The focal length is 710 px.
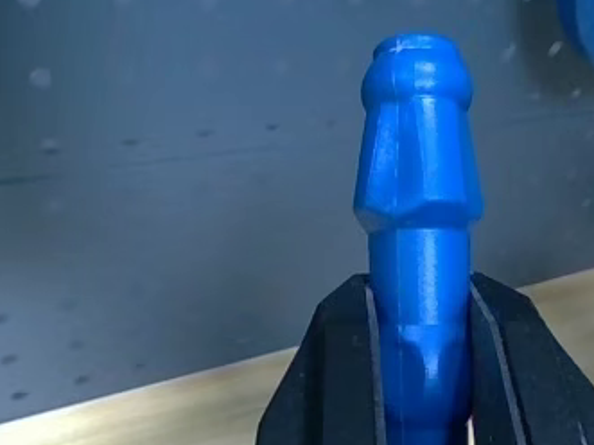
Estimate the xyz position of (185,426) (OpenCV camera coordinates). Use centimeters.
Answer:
(-4.9, 9.1, 31.9)

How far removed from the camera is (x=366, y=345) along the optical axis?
0.340 ft

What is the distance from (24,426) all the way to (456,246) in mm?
254

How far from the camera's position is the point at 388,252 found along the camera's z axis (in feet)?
0.385

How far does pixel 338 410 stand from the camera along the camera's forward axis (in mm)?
90

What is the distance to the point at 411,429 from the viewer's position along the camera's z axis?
11.1cm

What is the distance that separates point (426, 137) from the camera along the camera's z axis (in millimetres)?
118

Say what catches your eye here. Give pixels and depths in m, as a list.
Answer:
- slim blue-handled screwdriver (417, 191): 0.115 m

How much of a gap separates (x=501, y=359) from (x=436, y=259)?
23 mm

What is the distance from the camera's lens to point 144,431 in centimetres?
31.6

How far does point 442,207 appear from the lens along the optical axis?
115 mm

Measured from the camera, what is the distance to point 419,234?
116 millimetres

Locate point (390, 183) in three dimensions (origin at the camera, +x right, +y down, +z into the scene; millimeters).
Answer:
(16, -6, 117)
